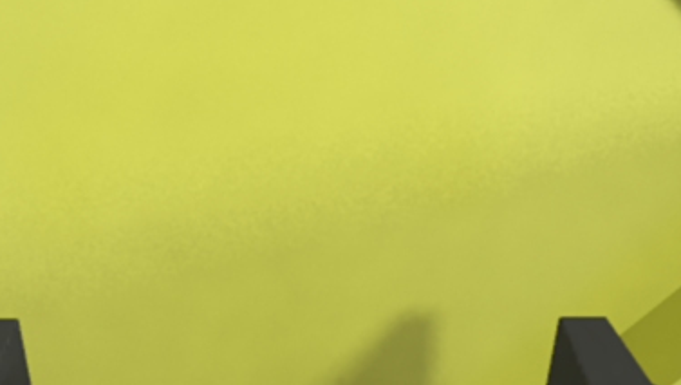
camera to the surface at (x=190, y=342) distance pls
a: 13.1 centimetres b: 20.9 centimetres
b
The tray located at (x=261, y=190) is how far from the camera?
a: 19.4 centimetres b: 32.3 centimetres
a
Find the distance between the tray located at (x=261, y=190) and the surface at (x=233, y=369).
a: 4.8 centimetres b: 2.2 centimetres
a
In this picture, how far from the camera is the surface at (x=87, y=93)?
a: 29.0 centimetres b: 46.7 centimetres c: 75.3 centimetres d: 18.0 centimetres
d
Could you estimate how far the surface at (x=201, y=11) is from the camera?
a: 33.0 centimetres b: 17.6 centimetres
b
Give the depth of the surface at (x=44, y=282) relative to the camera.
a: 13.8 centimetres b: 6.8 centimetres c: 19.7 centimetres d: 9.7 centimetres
c
